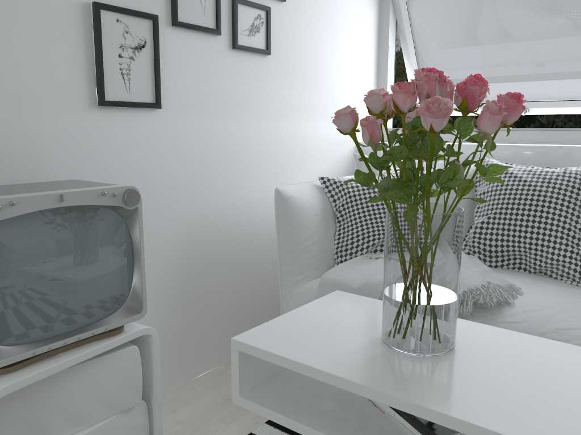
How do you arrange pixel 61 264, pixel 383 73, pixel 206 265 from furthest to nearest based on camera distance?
pixel 383 73, pixel 206 265, pixel 61 264

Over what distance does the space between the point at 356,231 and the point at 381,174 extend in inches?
39.9

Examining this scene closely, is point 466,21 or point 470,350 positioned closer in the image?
point 470,350

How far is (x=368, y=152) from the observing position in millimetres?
2862

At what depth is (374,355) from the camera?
3.50 feet

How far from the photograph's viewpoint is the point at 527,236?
6.13 feet

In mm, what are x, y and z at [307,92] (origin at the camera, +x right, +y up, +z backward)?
(83, 598, -2404)

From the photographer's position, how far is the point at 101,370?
1233 mm

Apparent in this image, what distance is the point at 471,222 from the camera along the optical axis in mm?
2136

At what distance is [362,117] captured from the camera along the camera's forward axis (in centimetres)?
283

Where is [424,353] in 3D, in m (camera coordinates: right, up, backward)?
(0.28, -0.29, -1.06)

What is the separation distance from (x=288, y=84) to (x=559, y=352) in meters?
1.61

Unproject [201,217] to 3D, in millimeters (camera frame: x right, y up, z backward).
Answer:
(-347, 1, -1952)

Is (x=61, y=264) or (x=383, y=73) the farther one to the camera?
(x=383, y=73)

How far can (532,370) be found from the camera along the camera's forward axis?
1.01 metres

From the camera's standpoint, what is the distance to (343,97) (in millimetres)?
2655

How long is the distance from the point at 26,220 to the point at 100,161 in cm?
56

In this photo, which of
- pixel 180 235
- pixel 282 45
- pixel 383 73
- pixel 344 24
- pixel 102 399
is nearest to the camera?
pixel 102 399

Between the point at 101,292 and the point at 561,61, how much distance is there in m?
2.49

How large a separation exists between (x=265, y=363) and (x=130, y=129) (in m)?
0.91

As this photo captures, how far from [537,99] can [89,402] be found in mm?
2639

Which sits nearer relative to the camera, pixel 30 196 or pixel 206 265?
pixel 30 196

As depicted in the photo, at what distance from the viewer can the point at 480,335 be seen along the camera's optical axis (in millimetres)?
1174
